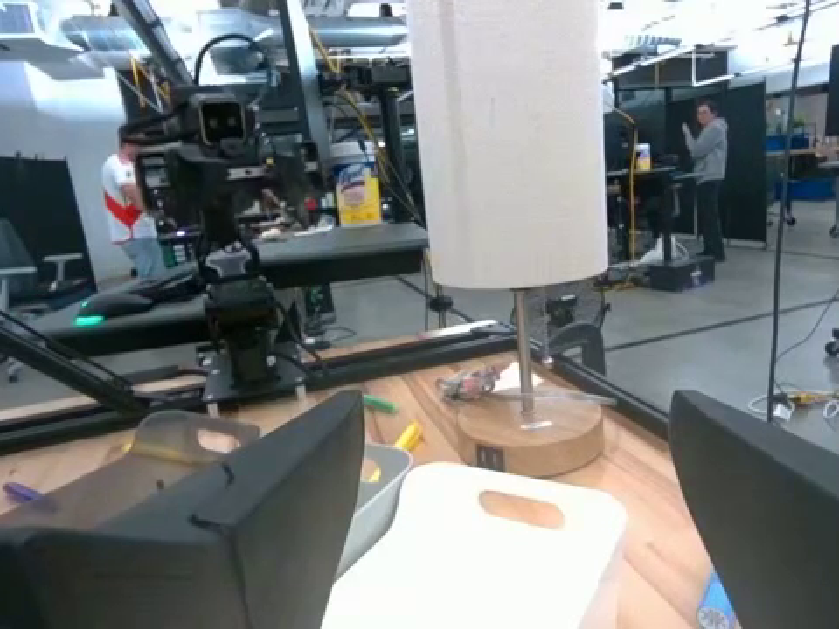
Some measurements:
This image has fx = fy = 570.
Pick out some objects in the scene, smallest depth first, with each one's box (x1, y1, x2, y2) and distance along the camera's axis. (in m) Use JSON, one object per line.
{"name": "white cutting board", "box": [322, 463, 626, 629], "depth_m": 0.321}
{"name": "gray plastic bin", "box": [337, 444, 413, 577], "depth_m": 0.336}
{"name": "white table lamp", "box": [407, 0, 608, 430], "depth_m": 0.394}
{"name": "purple marker", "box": [3, 482, 44, 503], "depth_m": 0.538}
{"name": "yellow marker", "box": [367, 423, 423, 482], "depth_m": 0.586}
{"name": "black computer mouse", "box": [77, 292, 154, 320], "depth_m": 1.042}

